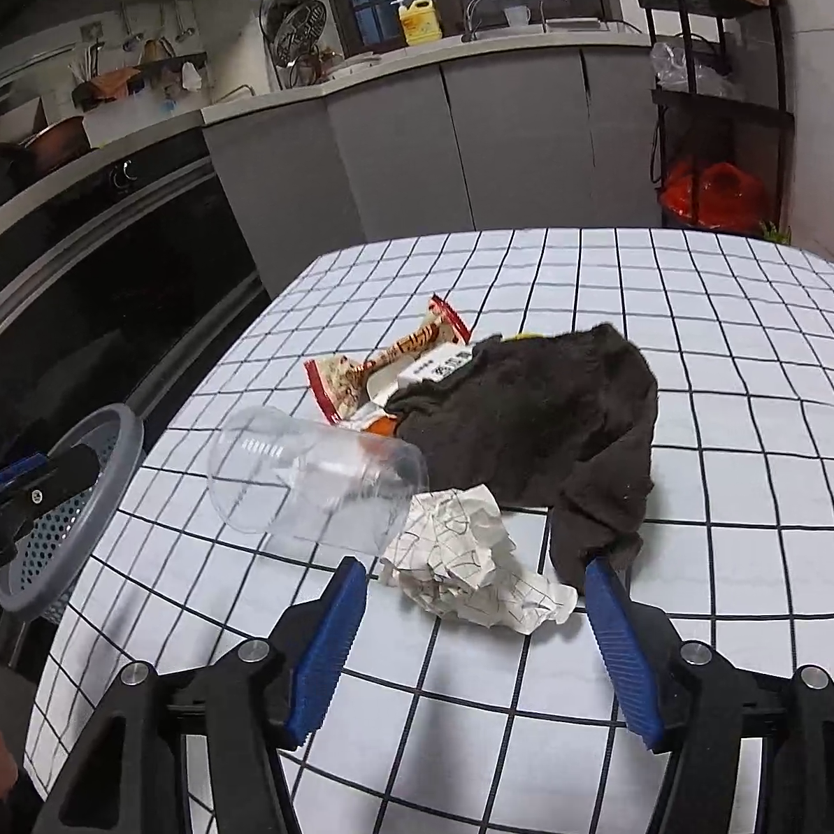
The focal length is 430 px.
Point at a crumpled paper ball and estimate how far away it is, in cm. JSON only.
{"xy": [465, 561], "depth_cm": 14.0}
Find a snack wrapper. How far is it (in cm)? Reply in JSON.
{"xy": [382, 364], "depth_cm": 26.0}
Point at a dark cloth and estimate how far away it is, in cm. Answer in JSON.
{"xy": [563, 417], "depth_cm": 18.4}
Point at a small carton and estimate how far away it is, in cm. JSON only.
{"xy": [427, 364], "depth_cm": 24.5}
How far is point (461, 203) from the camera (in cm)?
105.7
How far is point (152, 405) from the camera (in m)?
0.577
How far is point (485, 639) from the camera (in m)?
0.169
